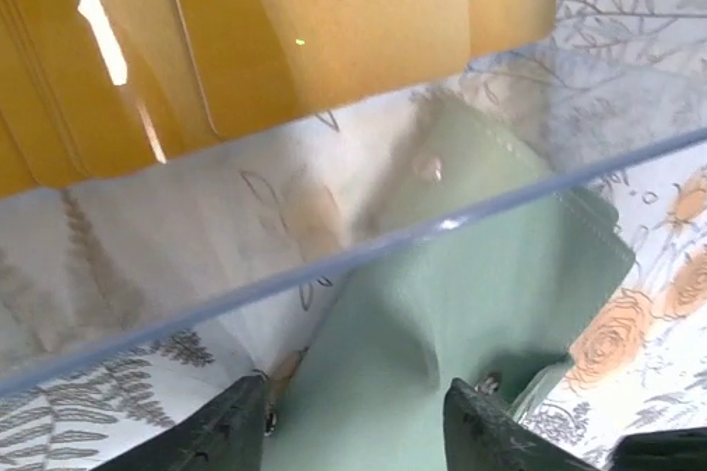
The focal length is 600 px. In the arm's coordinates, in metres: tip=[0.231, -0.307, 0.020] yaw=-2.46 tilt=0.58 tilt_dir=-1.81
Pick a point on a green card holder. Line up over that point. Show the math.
Green card holder: pixel (471, 308)
Going straight down, the gripper lands at: (338, 376)
Offset right in the image ≈ 0.038 m
Offset up in the image ≈ 0.013 m
Image right, in the arm's axes = (cos(yaw), sin(yaw)) = (cos(-2.46), sin(-2.46)) = (-0.777, -0.630)
Image up, in the arm's axes = (-sin(yaw), cos(yaw)) = (0.630, -0.777)
Move = offset right × image right + offset up × image up = 0.038 × (-0.777, -0.630) + 0.013 × (0.630, -0.777) = (-0.021, -0.034) m
New position = tip + move = (0.231, -0.307) + (-0.021, -0.034) = (0.210, -0.341) m
Distance to move = √((-0.021)² + (-0.034)²) = 0.040 m
Lined up already (within 0.02 m)? 0.040 ≥ 0.02, so no
